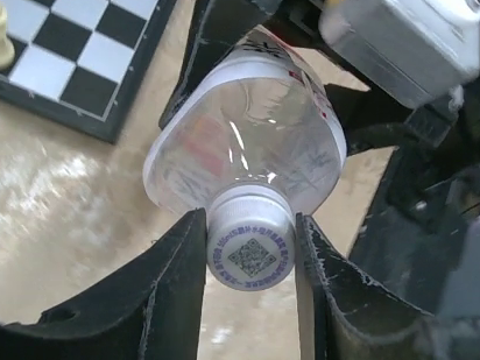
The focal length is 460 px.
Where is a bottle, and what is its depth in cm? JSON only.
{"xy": [252, 152], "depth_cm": 17.8}
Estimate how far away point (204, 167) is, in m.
0.182
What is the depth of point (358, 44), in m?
0.126
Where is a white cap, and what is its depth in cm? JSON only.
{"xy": [249, 217], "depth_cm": 14.1}
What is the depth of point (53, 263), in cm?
31.5
